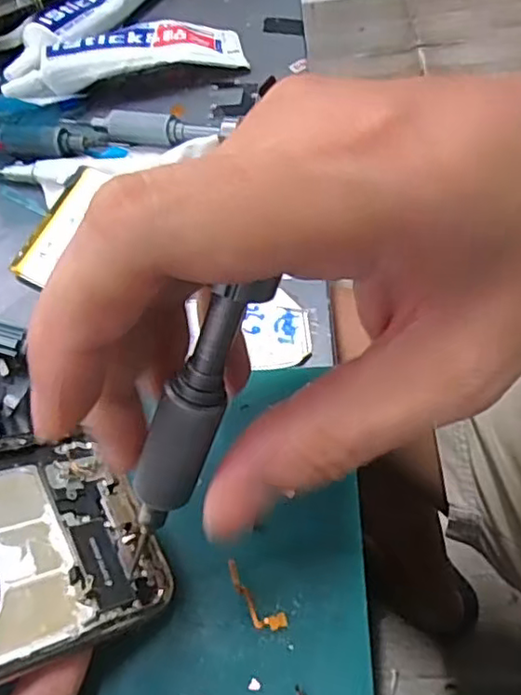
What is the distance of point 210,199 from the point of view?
4.29 inches

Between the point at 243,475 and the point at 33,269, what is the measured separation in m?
0.18

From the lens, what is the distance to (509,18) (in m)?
1.61

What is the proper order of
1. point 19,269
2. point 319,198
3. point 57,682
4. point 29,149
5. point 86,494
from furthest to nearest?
1. point 29,149
2. point 19,269
3. point 86,494
4. point 57,682
5. point 319,198

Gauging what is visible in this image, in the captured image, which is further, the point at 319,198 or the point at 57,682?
the point at 57,682

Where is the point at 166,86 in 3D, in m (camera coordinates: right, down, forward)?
(-0.055, -0.153, 0.361)

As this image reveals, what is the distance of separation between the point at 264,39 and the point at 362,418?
30.9 centimetres

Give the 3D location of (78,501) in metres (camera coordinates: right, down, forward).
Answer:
(-0.056, 0.048, 0.194)

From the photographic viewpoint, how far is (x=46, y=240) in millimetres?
286

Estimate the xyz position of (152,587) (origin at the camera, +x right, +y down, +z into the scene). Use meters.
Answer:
(-0.032, 0.070, 0.184)

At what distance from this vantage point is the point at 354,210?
0.11 m

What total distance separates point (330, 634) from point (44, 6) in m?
0.38

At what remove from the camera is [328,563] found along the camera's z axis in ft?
0.61

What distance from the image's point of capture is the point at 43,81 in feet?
1.15

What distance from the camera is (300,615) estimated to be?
7.02 inches

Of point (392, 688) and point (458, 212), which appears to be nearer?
point (458, 212)

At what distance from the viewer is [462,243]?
0.398 feet

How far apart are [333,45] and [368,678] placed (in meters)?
1.70

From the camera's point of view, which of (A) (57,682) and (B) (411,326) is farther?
(A) (57,682)

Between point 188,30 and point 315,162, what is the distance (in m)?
0.30

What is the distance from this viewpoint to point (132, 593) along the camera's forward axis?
180 mm

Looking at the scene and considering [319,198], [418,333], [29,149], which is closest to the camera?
[319,198]

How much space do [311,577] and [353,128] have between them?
5.04 inches
